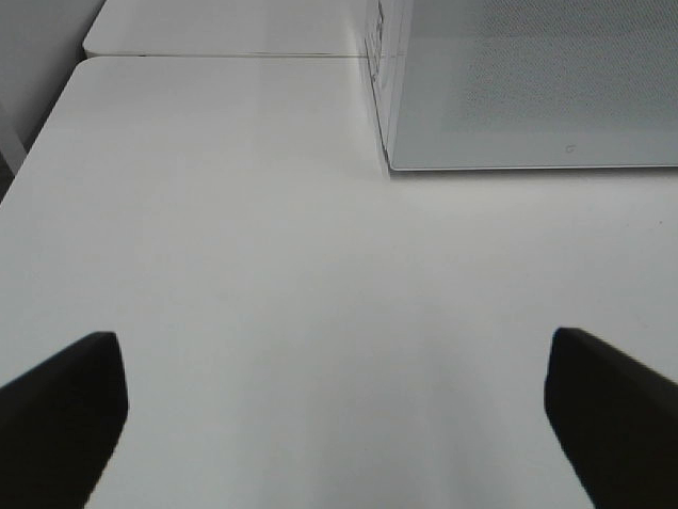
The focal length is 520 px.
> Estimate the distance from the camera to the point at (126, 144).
54.3 centimetres.
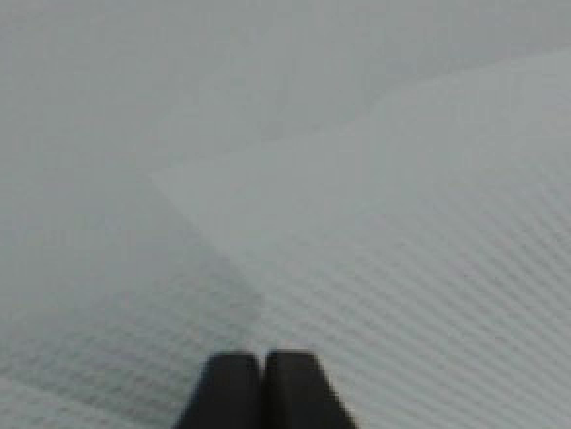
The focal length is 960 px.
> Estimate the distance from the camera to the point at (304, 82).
11.2 centimetres.
